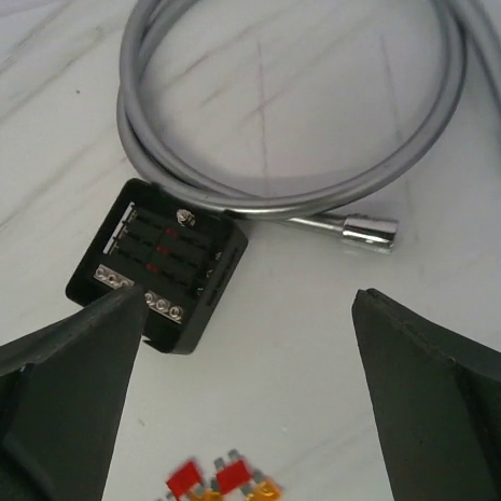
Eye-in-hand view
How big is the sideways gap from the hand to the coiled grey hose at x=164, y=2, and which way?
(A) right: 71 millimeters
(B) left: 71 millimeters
(B) left: 71 millimeters
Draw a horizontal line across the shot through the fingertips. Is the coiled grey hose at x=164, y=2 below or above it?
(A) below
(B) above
(B) above
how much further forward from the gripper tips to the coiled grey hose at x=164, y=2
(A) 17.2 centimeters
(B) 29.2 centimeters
(B) 29.2 centimeters
